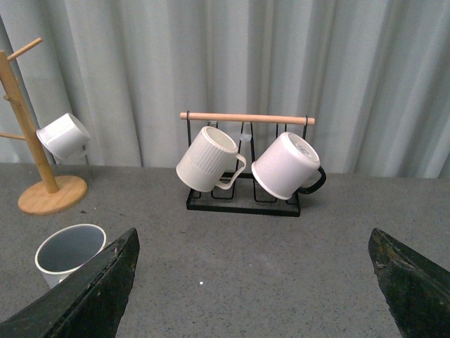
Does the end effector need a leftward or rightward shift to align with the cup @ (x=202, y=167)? Left!
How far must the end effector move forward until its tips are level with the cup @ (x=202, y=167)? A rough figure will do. 14 inches ahead.
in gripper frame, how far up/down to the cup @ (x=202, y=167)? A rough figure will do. The gripper should go 7 inches down.
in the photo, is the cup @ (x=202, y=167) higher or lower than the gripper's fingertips The cup @ (x=202, y=167) is higher in the photo.
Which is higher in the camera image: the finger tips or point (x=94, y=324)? The finger tips are higher in the camera image.
